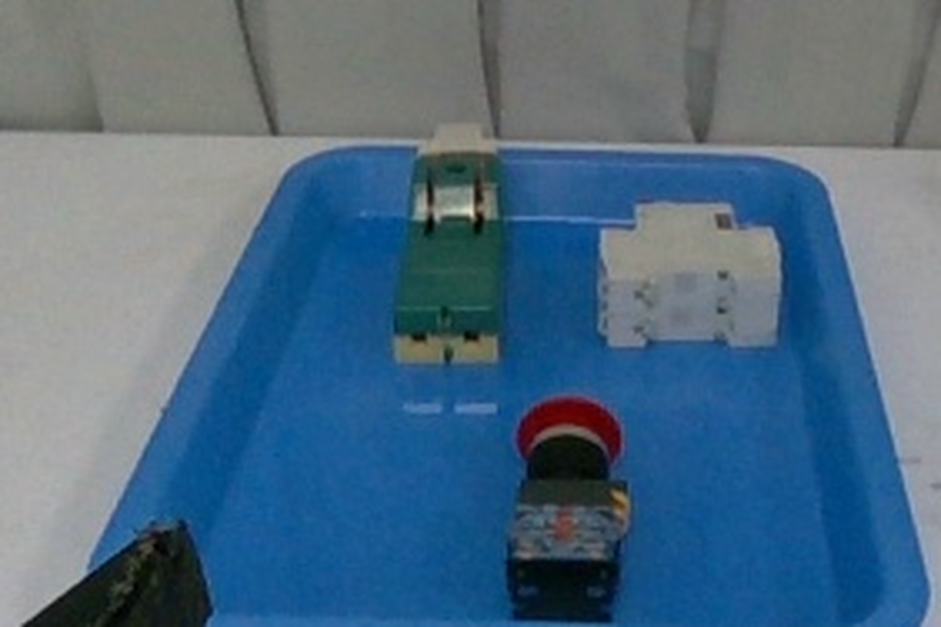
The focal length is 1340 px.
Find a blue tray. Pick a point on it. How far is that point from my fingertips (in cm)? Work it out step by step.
Where the fingertips would meet: at (716, 543), depth ≈ 10.2 cm
Blue tray: at (345, 478), depth ≈ 50.2 cm
Forward = object depth - fingertip depth = 50.2 - 10.2 = 40.0 cm
Right of the fingertips ≈ -10.5 cm
Down from the fingertips ≈ 6.0 cm
Straight-line distance = sqrt(forward^2 + right^2 + down^2) = sqrt(40.0^2 + (-10.5)^2 + 6.0^2) = 41.8 cm
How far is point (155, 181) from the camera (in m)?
0.70
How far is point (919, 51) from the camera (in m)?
0.71
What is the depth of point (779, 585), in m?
0.46
